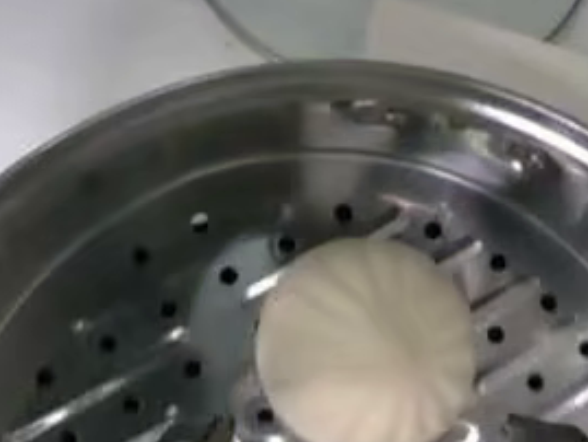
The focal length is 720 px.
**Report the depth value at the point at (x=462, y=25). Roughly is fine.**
about 24 cm

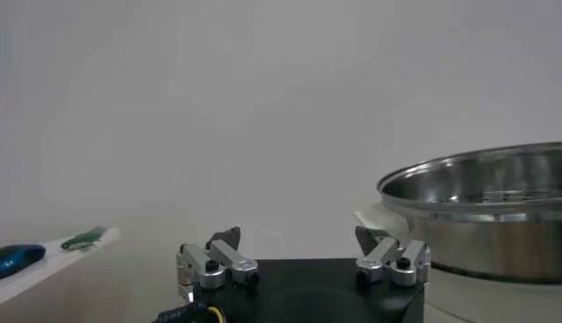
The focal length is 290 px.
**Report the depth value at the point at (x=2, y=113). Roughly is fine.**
about 59 cm

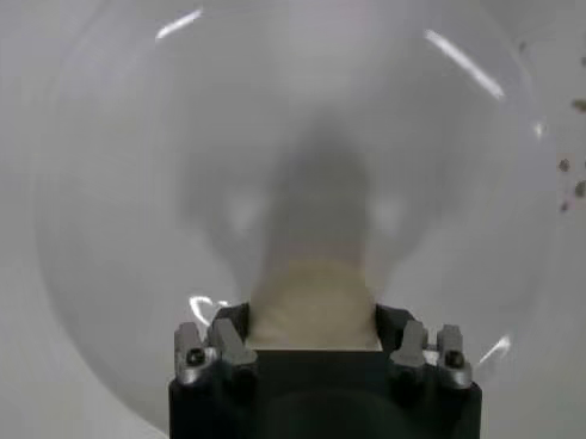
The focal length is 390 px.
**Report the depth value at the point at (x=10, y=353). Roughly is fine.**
about 26 cm

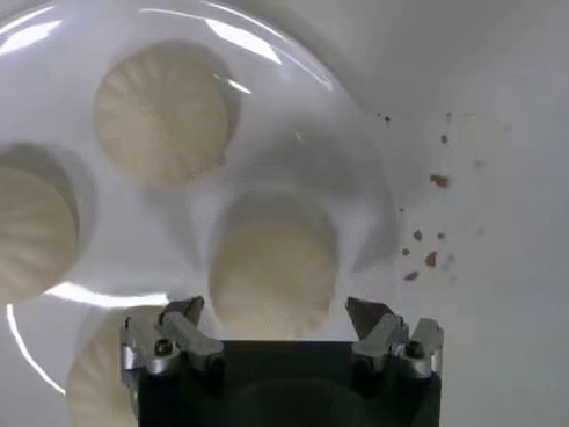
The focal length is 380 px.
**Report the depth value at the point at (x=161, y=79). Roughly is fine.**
about 23 cm

